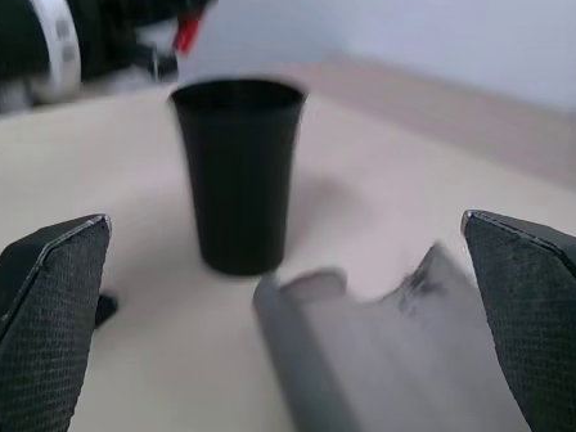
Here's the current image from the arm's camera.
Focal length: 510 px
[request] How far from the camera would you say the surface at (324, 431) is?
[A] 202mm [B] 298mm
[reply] [A]
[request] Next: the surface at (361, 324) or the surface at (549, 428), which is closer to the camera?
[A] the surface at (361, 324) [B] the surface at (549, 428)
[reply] [B]
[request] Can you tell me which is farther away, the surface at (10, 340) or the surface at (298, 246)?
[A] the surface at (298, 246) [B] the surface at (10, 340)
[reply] [A]
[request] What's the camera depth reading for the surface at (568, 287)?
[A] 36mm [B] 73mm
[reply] [B]
